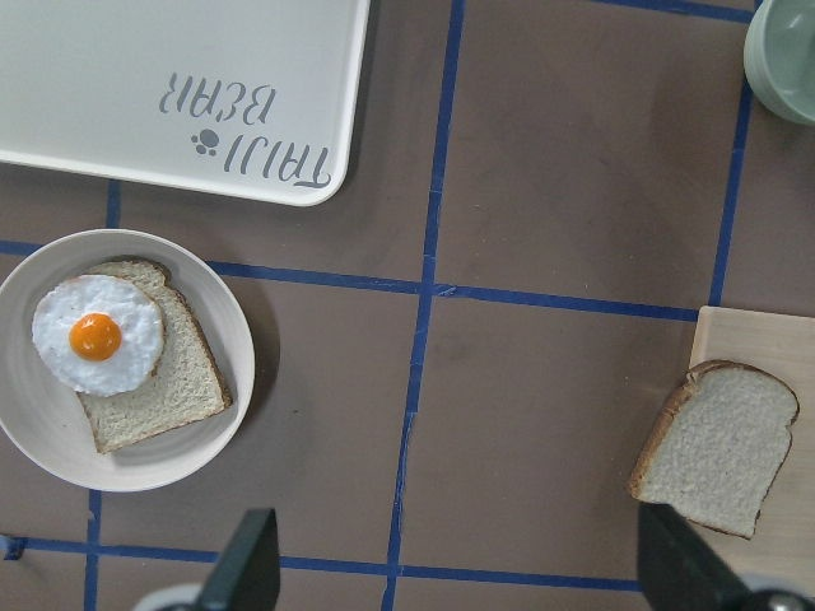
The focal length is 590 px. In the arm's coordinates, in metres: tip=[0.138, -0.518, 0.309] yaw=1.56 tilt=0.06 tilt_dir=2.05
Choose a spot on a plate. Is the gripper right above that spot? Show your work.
Plate: pixel (43, 419)
Where the gripper would land: (405, 353)
Error right in the picture ≈ -0.282 m
Error up in the picture ≈ -0.044 m
Picture right, in the arm's axes = (cos(yaw), sin(yaw)) = (cos(1.56), sin(1.56)) = (0.011, 1.000)
Picture up, in the arm's axes = (-sin(yaw), cos(yaw)) = (-1.000, 0.011)
Move = error right * picture right + error up * picture up = -0.282 * (0.011, 1.000) + (-0.044) * (-1.000, 0.011) = (0.041, -0.282) m
Goal = tip + move = (0.138, -0.518) + (0.041, -0.282) = (0.179, -0.800) m
Length of the move = sqrt(0.041^2 + (-0.282)^2) = 0.285 m
Lined up (within 0.02 m)? 0.285 >= 0.02, so no
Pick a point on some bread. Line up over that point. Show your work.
Bread: pixel (720, 442)
Where the gripper would land: (405, 353)
Error right in the picture ≈ 0.251 m
Error up in the picture ≈ -0.076 m
Picture right, in the arm's axes = (cos(yaw), sin(yaw)) = (cos(1.56), sin(1.56)) = (0.011, 1.000)
Picture up, in the arm's axes = (-sin(yaw), cos(yaw)) = (-1.000, 0.011)
Move = error right * picture right + error up * picture up = 0.251 * (0.011, 1.000) + (-0.076) * (-1.000, 0.011) = (0.079, 0.250) m
Goal = tip + move = (0.138, -0.518) + (0.079, 0.250) = (0.217, -0.268) m
Length of the move = sqrt(0.079^2 + 0.250^2) = 0.262 m
Lined up before the move (within 0.02 m)? 0.262 >= 0.02, so no
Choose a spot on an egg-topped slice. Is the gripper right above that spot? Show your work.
Egg-topped slice: pixel (97, 330)
Where the gripper would land: (405, 353)
Error right in the picture ≈ -0.225 m
Error up in the picture ≈ 0.028 m
Picture right, in the arm's axes = (cos(yaw), sin(yaw)) = (cos(1.56), sin(1.56)) = (0.011, 1.000)
Picture up, in the arm's axes = (-sin(yaw), cos(yaw)) = (-1.000, 0.011)
Move = error right * picture right + error up * picture up = -0.225 * (0.011, 1.000) + 0.028 * (-1.000, 0.011) = (-0.030, -0.225) m
Goal = tip + move = (0.138, -0.518) + (-0.030, -0.225) = (0.108, -0.743) m
Length of the move = sqrt((-0.030)^2 + (-0.225)^2) = 0.227 m
Lined up (within 0.02 m)? 0.227 >= 0.02, so no
